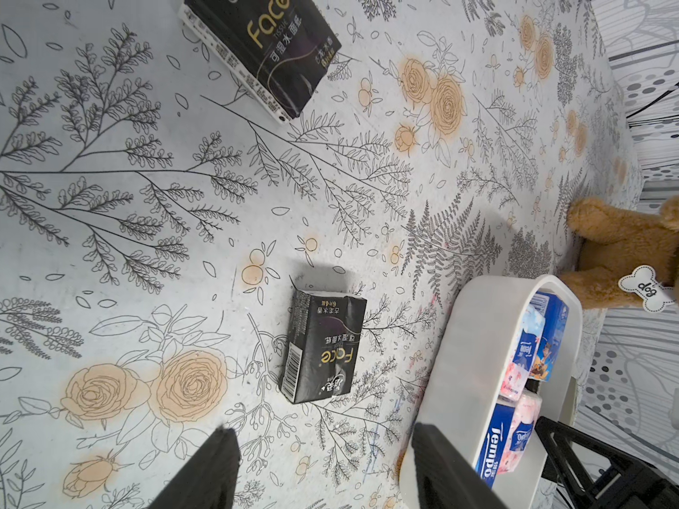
If this photo were mirrored left to right, would the tag at (640,282) end up on the right half?
A. yes
B. no

B

Should a rope on the tag at (640,282) be pulled leftwards to centre it in the frame?
A. yes
B. no

A

If pixel size alone were used to judge real size, would that method overestimate or underestimate the black packet at (325,330) relative to the tag at (640,282)?
A. overestimate
B. underestimate

A

